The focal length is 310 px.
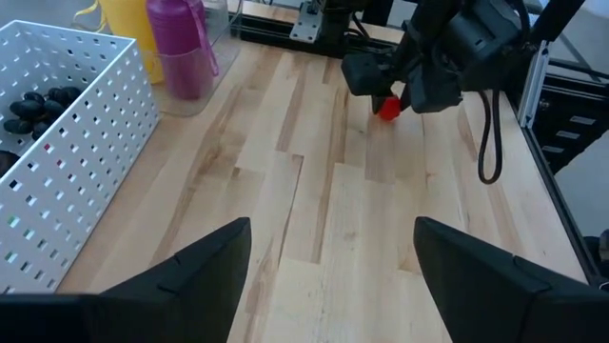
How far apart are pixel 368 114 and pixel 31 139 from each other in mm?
464

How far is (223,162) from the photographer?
16.31 inches

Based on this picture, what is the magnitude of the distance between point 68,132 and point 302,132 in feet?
0.933

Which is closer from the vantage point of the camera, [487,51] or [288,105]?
[487,51]

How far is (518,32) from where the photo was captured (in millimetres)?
291

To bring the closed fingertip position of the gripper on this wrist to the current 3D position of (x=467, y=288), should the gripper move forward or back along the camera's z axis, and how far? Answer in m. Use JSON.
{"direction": "back", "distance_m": 0.032}

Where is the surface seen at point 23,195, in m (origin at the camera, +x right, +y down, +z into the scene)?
(-0.222, 0.017, 0.239)

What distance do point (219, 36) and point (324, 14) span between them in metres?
0.212

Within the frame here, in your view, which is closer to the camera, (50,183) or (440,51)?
(50,183)

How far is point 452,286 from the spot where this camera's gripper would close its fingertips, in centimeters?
4.1

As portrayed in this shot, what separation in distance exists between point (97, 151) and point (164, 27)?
185 millimetres

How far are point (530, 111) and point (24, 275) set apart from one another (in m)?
0.723

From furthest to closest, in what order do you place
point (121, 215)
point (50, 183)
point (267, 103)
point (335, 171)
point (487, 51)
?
point (267, 103)
point (335, 171)
point (121, 215)
point (487, 51)
point (50, 183)

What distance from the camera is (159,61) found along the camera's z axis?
15.40 inches

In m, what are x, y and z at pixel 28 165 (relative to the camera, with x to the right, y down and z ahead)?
(-0.219, -0.007, 0.239)

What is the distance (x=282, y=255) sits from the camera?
1.116ft

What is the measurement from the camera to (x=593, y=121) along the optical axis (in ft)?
2.022

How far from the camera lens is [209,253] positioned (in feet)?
0.246

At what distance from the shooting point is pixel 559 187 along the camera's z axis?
454mm

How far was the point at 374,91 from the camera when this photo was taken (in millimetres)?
415

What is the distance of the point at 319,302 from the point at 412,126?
329 millimetres

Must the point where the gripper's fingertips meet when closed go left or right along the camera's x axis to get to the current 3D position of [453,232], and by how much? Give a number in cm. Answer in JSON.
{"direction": "right", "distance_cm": 3.3}

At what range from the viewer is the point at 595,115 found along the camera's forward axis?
609 mm

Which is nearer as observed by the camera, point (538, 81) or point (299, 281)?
point (299, 281)

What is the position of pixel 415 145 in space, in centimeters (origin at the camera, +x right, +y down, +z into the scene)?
(16.9, -4.5, 48.0)

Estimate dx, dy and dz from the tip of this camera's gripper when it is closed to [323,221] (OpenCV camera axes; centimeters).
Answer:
(0.9, 3.8, 26.4)

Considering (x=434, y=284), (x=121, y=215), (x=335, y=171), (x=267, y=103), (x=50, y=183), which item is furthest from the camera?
(x=267, y=103)
